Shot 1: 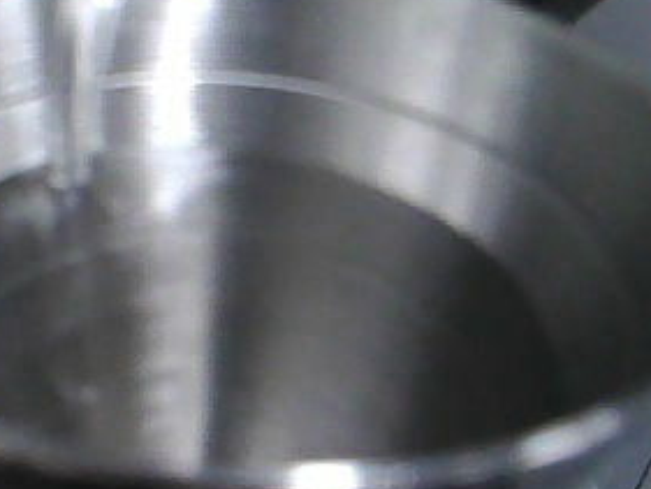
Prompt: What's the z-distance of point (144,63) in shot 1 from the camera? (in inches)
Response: It's about 4.5 inches away.

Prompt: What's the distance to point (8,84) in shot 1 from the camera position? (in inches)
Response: Estimated at 4.2 inches.

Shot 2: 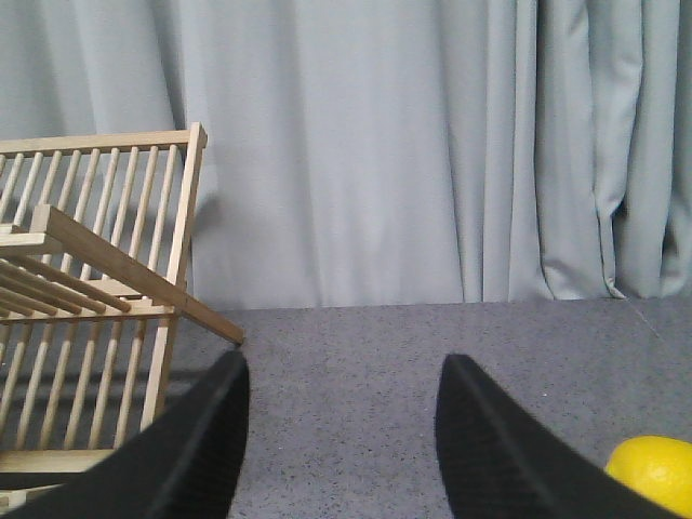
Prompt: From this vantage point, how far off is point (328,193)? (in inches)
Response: 28.2 inches or so.

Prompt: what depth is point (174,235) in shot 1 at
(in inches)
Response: The depth is 4.5 inches.

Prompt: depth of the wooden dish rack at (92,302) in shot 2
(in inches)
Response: 17.6 inches or so.

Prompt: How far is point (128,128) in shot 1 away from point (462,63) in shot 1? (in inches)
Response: My estimate is 1.3 inches.

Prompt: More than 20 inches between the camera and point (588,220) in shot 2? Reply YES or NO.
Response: YES

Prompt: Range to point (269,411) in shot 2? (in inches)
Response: I'd estimate 21.7 inches.

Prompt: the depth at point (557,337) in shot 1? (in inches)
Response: That's 4.1 inches.

